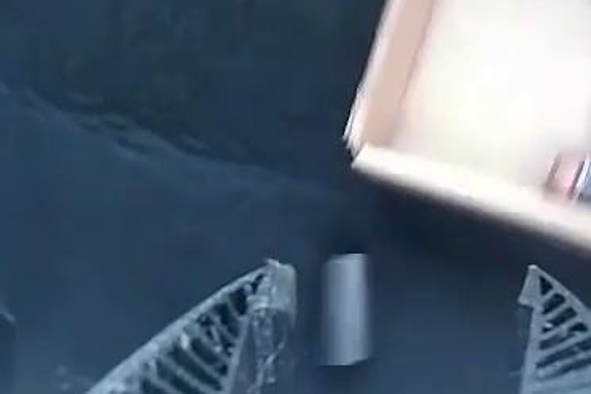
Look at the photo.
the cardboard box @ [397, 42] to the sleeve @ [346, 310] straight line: 92 mm
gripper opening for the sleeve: 17 mm
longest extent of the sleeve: 38 mm
